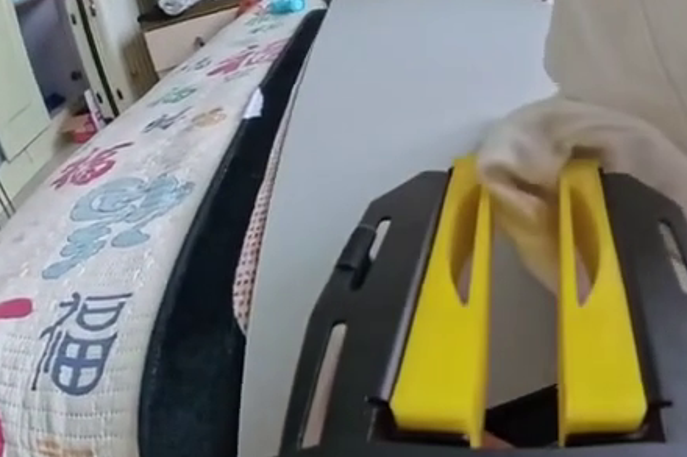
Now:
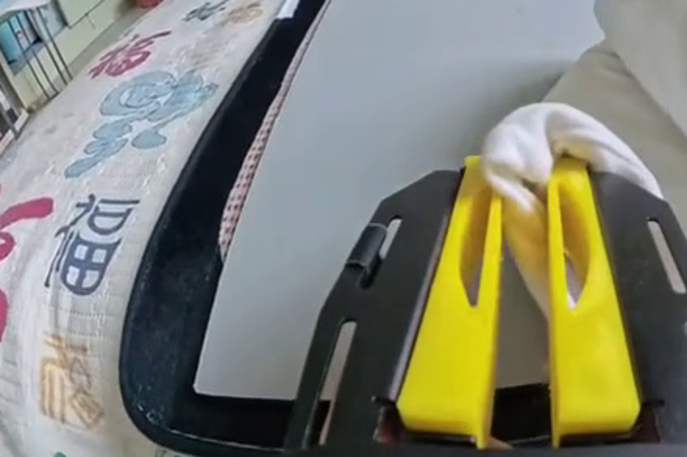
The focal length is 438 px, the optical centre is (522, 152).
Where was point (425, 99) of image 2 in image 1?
[415, 163]
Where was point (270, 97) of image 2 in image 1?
[258, 183]
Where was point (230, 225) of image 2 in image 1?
[243, 299]
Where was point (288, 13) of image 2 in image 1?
[254, 112]
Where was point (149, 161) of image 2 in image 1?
[134, 257]
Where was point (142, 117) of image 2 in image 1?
[119, 220]
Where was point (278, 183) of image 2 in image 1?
[287, 254]
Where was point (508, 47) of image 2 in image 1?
[479, 112]
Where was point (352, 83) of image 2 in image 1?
[339, 161]
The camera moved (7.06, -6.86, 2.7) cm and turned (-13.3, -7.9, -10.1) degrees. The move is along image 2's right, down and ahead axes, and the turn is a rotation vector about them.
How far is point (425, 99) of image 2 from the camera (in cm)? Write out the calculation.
Match in image 1: (415, 163)
Lens distortion: small
With the camera's turn undone = (415, 163) rotated by (13.3, 7.9, 10.1) degrees = (484, 47)
Disparity in x = 484 − 425 = 59 px
Pixels from centre = 484 − 522 = -38 px
Depth = (focal length × move right − pixels from centre × move ahead) / disparity = (438 × 7.06 − (-38) × 2.7) / 59 = (3092.28 − (-102.6)) / 59 = 3194.88 / 59 = 54.2 cm
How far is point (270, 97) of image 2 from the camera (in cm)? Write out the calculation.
Match in image 1: (258, 183)
Lens distortion: too large to triangulate
Depth ≈ 55.3 cm
